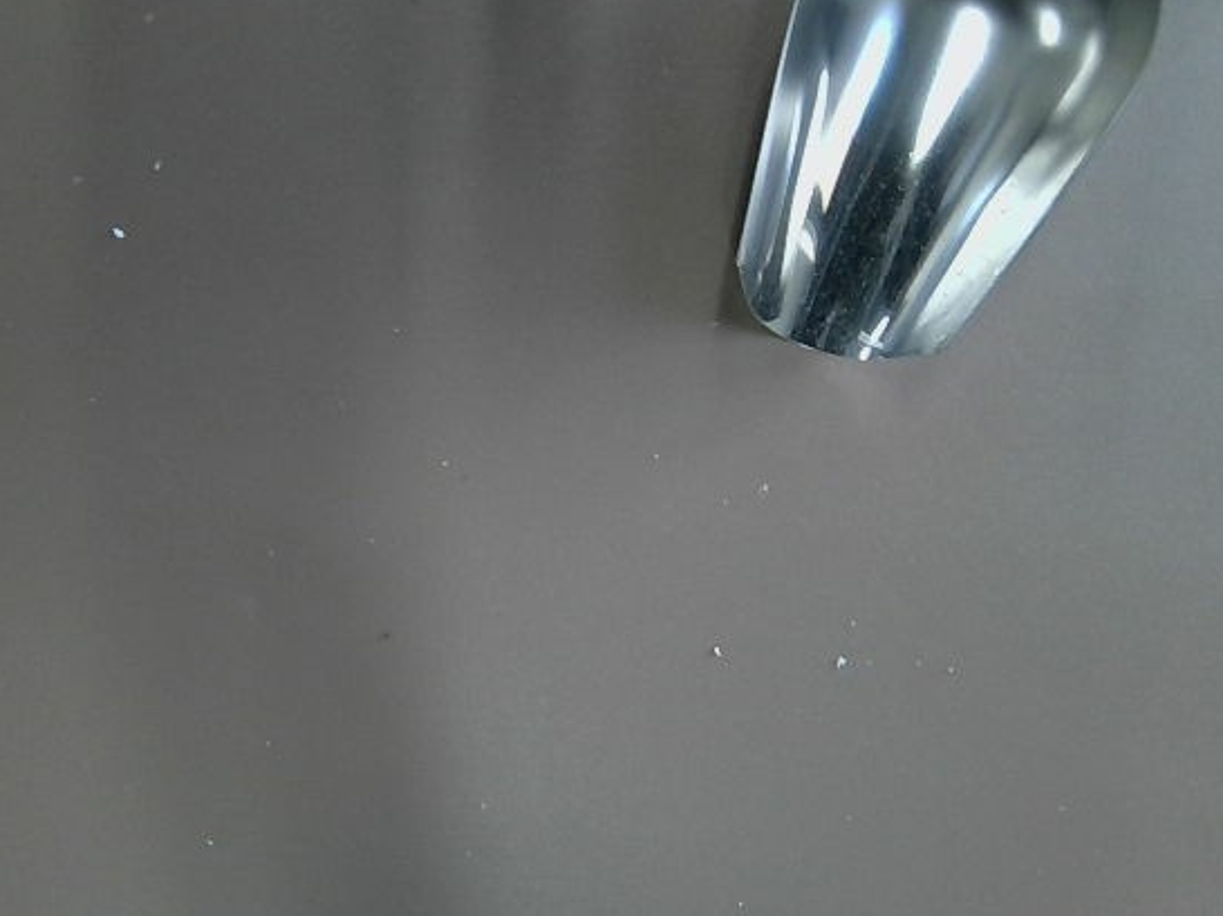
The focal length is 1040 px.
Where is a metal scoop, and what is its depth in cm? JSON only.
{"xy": [964, 52], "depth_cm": 28.9}
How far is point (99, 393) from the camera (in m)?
0.317
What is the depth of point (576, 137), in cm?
31.4
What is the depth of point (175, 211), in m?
0.311
